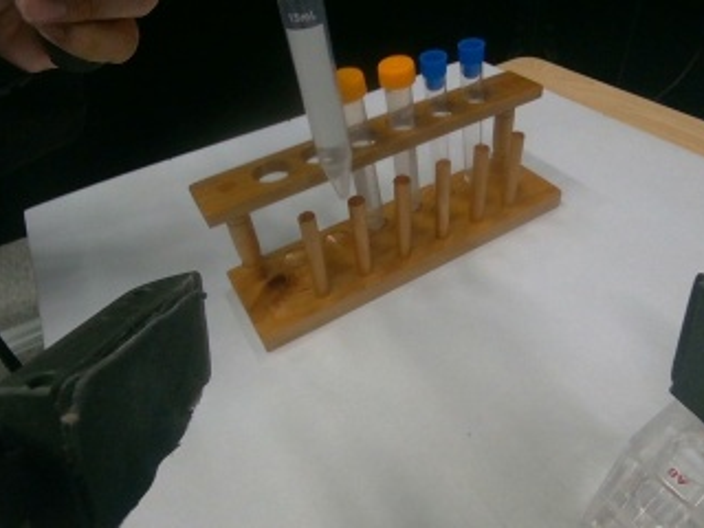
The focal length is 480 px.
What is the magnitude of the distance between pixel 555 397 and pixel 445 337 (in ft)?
0.226

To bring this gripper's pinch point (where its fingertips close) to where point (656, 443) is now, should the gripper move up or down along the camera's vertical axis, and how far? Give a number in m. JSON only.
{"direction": "down", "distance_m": 0.053}

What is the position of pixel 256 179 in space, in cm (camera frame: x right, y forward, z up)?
(-5.4, 28.0, 4.9)

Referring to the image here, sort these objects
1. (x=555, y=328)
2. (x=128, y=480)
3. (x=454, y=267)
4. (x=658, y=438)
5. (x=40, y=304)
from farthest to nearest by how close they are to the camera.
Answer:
(x=40, y=304), (x=454, y=267), (x=555, y=328), (x=658, y=438), (x=128, y=480)

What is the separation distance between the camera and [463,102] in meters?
0.315

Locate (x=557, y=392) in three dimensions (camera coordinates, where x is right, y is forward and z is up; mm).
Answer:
(109, 244, -68)

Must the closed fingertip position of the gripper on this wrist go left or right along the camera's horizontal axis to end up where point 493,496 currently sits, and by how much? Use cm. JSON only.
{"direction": "right", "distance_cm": 4.7}

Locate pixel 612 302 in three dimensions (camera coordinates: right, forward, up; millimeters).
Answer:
(161, 282, -24)

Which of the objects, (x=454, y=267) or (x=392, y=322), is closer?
(x=392, y=322)

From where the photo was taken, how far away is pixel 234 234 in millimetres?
286

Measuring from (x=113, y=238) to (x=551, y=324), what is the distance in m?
0.334

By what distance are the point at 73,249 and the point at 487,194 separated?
1.060 feet

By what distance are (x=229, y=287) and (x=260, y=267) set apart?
4.0 cm

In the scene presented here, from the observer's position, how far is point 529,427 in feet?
0.764

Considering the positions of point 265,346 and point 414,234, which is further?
point 414,234

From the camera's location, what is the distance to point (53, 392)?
0.055 metres

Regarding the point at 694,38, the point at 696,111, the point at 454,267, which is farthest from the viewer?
the point at 696,111

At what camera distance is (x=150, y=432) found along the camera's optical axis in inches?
2.79

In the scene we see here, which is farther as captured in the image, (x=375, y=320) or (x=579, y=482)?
(x=375, y=320)

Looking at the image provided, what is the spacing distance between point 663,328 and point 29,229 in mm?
481

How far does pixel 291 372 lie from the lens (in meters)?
0.277

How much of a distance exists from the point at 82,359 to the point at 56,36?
208 mm

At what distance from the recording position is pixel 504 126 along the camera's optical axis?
0.338 metres

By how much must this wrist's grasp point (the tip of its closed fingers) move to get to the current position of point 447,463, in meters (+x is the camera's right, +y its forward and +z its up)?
(0.028, 0.115, -0.089)

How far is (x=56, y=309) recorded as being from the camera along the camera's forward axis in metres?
0.343

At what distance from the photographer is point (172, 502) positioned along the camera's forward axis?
0.761 ft

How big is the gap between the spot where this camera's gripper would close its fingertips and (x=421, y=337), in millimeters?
177
